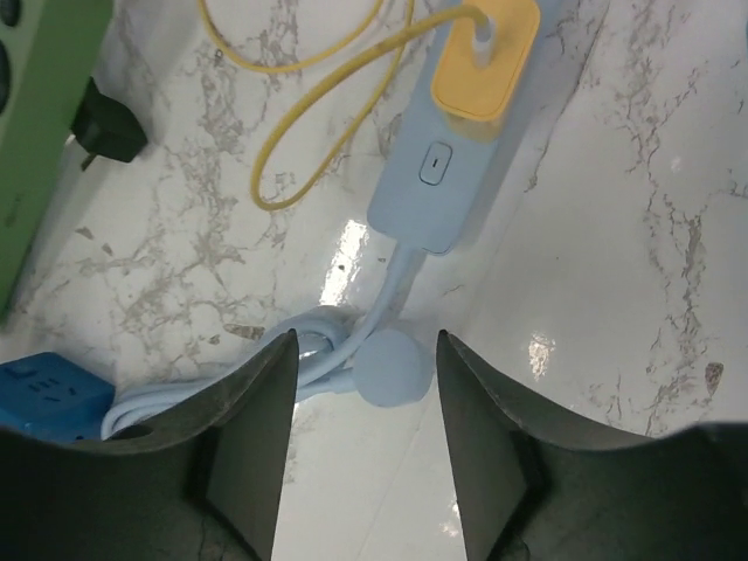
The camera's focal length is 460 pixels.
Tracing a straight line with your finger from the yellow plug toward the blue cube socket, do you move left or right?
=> Left.
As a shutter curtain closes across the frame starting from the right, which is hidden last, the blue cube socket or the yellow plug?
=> The blue cube socket.
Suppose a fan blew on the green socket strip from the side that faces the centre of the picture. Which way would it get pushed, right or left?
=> Left.
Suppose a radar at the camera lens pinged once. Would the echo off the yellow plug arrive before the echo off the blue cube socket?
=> Yes.
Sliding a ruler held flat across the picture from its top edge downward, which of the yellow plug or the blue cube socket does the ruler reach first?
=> The yellow plug.
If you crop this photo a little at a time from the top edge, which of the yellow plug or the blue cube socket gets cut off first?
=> The yellow plug.
